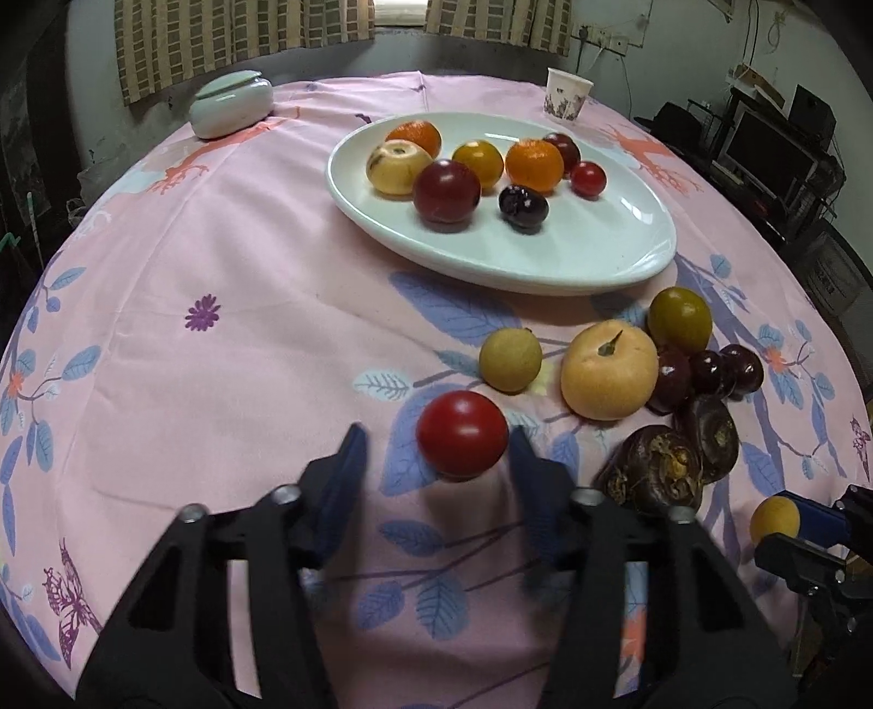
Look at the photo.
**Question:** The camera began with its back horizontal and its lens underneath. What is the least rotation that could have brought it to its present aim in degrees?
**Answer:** 34°

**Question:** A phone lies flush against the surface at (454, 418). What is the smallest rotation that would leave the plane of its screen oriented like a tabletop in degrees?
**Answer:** 3°

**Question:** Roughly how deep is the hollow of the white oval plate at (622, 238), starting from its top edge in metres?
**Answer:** 0.03 metres

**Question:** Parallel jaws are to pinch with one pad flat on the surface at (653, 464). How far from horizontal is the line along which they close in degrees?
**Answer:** 77°

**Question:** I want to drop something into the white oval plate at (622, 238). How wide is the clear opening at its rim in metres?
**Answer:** 0.25 metres

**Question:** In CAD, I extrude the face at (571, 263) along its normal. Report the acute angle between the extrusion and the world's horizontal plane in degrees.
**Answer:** 88°

